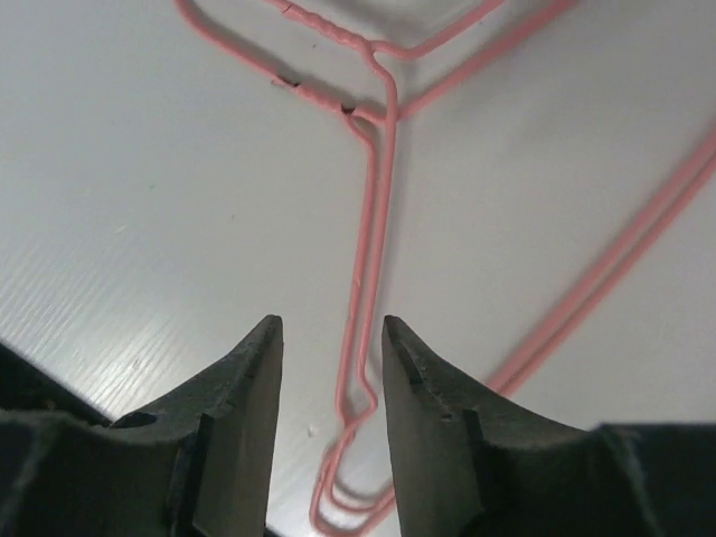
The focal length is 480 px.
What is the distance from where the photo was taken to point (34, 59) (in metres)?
0.192

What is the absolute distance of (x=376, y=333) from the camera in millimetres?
229

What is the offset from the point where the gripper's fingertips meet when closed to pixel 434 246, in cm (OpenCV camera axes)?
(4.1, -2.7, 6.4)

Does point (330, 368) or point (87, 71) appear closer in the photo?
point (87, 71)

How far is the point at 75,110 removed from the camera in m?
0.199

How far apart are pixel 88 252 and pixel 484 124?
0.611 feet

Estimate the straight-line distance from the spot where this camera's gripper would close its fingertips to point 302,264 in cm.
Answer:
7.4

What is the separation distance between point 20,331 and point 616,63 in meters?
0.297

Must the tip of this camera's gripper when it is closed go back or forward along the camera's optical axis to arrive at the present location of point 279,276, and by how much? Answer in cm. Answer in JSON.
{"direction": "forward", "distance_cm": 7.2}

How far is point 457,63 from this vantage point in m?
0.187

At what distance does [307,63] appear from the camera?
0.189 meters

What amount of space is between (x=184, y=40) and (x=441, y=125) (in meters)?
0.108

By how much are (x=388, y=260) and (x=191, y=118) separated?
0.339ft

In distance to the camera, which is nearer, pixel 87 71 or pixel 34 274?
pixel 87 71

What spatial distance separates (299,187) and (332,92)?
0.041 metres

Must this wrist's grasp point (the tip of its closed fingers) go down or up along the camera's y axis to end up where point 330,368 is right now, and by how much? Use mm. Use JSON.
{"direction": "down", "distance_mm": 32}

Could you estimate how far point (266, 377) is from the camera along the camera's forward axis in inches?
4.29

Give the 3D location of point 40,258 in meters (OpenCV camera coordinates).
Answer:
(-0.152, -0.005, 0.224)

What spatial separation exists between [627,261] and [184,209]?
0.195 m

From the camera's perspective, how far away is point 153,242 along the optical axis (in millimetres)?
218

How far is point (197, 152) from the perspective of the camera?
20.3cm

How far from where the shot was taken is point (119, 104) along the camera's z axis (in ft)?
0.647

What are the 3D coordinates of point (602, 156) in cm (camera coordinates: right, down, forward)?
(9.8, -4.5, 19.7)

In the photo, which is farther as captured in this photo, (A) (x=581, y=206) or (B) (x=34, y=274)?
(B) (x=34, y=274)

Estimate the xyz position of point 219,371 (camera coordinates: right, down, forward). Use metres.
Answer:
(-0.028, 0.021, 0.097)
